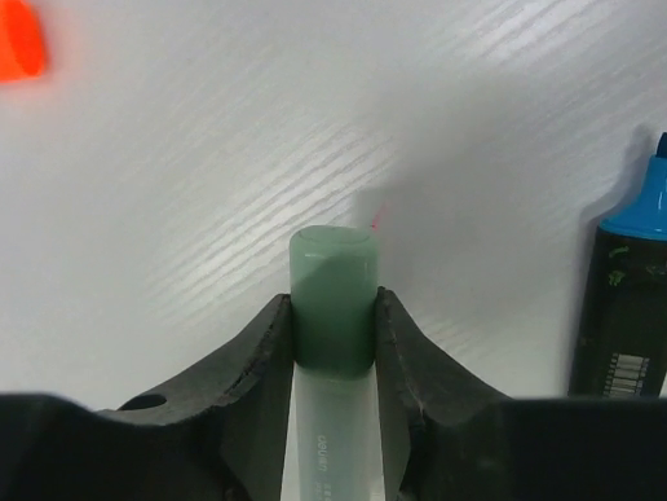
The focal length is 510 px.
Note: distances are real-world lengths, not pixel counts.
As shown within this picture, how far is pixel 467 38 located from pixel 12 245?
183 millimetres

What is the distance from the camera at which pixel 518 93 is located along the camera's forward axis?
0.476 feet

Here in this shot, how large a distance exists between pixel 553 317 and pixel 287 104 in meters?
0.108

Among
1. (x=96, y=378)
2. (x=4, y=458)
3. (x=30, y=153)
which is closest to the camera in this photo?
(x=4, y=458)

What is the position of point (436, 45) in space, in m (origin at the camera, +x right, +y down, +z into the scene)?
(0.030, -0.060, 0.147)

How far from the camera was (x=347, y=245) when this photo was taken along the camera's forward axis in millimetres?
127

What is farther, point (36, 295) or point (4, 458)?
point (36, 295)

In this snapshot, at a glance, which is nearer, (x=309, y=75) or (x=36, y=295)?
(x=309, y=75)

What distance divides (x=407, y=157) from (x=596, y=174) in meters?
0.056

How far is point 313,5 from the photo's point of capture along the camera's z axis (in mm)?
152

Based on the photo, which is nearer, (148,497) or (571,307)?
(148,497)

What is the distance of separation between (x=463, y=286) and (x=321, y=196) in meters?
0.055

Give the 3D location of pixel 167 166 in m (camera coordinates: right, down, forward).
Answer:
(-0.057, -0.029, 0.178)

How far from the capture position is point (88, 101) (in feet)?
0.585

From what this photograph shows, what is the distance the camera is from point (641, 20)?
133 mm

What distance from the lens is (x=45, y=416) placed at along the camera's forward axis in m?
0.035

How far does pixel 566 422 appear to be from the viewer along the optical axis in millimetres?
33

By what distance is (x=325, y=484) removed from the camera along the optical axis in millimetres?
157

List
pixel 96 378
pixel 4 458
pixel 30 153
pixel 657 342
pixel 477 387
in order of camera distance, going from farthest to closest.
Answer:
pixel 96 378, pixel 30 153, pixel 657 342, pixel 477 387, pixel 4 458

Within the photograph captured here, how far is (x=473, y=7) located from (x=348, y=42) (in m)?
0.038

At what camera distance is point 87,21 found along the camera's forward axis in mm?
171

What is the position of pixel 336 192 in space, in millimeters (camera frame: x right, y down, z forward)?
(1, -19, 166)

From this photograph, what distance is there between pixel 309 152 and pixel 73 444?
0.135m
